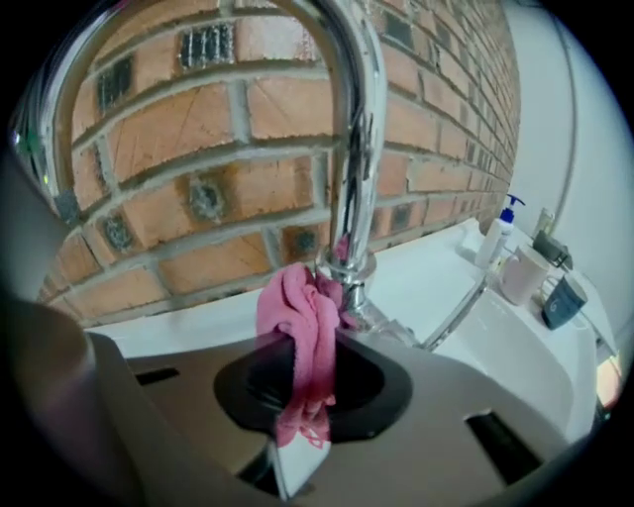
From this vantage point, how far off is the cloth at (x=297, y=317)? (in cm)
About 9.3 centimeters
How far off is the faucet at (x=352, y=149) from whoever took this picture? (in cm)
About 5.3 centimeters
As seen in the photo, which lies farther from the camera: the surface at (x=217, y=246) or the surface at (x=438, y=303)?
The surface at (x=438, y=303)
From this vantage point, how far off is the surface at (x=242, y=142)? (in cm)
About 8.9 centimeters
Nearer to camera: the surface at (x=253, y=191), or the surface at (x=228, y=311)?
The surface at (x=253, y=191)
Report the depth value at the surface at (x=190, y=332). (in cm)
About 12.9 centimeters
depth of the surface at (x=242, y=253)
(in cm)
About 13.6 centimeters
